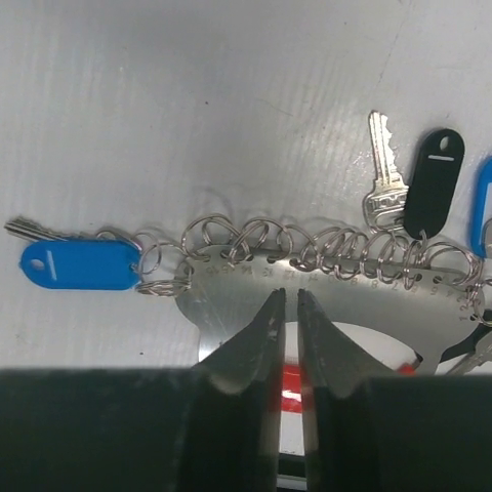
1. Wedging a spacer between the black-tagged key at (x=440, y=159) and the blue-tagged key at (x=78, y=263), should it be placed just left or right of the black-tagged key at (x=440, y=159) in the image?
left
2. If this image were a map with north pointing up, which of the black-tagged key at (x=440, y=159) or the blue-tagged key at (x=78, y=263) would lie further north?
the black-tagged key
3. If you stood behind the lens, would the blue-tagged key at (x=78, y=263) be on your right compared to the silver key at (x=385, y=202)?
no
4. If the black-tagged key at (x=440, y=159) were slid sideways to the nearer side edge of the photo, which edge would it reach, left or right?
right
